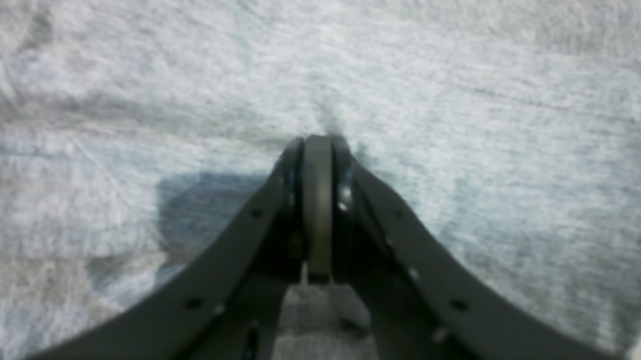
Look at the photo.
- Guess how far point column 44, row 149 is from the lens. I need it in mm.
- It's about 125 mm away.
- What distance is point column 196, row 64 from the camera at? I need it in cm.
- It's about 12.4 cm away.
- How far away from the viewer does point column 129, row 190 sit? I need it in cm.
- Its depth is about 12.6 cm.
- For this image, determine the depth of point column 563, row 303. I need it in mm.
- Approximately 132 mm.
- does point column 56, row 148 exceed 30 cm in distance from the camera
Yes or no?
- no
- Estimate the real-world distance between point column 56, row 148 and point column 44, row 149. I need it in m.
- Around 0.004 m.
